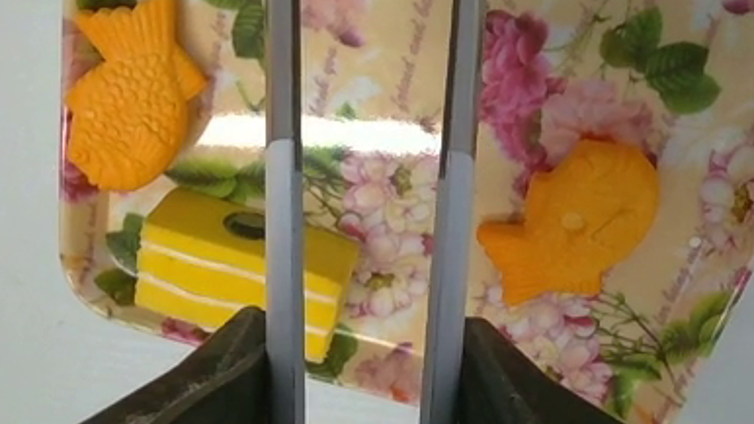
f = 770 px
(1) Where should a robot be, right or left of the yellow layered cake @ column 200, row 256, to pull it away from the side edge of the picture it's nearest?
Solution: right
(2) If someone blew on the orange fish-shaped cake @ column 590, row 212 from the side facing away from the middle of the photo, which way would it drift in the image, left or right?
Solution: left
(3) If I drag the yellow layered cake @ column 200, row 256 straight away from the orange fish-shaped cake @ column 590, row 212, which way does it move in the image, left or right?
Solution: left
